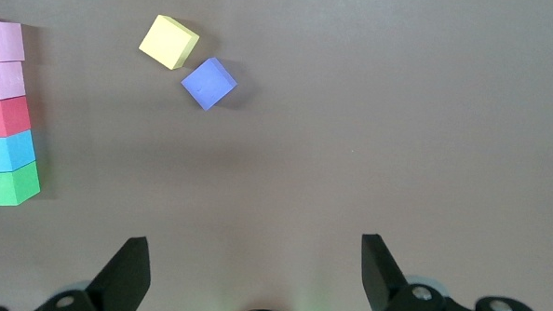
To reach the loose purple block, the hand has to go left.
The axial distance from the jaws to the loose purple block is 16.3 in.
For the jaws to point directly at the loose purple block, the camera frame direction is up.
